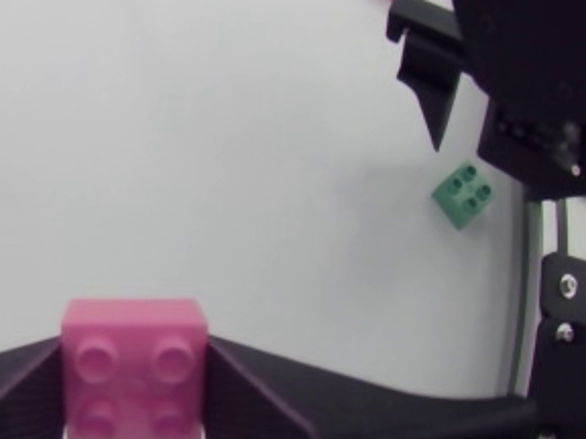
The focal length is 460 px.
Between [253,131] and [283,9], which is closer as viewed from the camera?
[253,131]

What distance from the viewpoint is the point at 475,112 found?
339 millimetres

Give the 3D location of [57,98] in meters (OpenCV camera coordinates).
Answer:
(-0.175, -0.096, 0.312)

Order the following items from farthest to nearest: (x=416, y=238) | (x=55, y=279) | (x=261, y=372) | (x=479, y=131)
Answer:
(x=479, y=131), (x=416, y=238), (x=55, y=279), (x=261, y=372)

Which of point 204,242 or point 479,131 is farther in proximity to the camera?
point 479,131

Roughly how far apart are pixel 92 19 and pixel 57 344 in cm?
34.8

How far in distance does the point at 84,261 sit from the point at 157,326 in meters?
0.213

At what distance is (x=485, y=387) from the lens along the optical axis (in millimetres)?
274

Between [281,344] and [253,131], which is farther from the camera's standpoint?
[253,131]

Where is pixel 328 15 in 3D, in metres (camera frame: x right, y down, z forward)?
(0.039, -0.165, 0.358)

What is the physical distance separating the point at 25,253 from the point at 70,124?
10.2cm

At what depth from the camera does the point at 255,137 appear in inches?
12.31

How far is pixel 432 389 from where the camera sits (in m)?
0.270

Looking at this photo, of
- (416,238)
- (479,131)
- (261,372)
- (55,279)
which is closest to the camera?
(261,372)

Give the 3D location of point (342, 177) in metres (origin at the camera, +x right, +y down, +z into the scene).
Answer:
(0.034, -0.027, 0.309)

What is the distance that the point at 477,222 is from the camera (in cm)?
30.9

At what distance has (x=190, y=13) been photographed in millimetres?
348

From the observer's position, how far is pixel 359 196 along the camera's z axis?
12.04 inches

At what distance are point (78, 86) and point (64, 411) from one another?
29.9cm

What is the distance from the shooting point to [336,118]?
323 millimetres

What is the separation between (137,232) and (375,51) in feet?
0.751

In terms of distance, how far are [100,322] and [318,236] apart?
0.709 ft

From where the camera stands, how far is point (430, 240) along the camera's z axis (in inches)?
11.84
